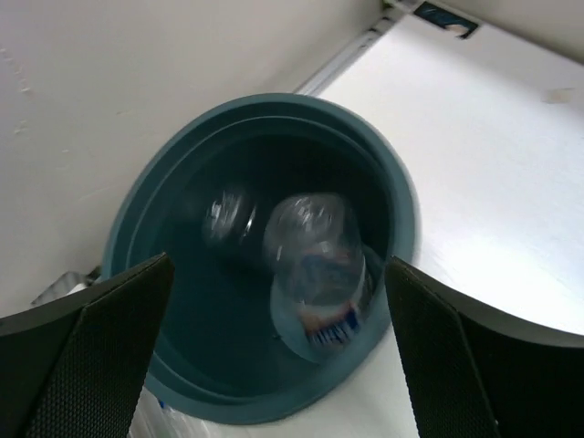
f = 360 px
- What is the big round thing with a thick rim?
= It's an open container, like a bin or bucket.
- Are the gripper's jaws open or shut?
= Open
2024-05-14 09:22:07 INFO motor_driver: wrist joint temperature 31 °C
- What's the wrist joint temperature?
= The wrist joint temperature is 31 °C.
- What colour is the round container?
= Dark teal
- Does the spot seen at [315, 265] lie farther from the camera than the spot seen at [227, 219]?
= no
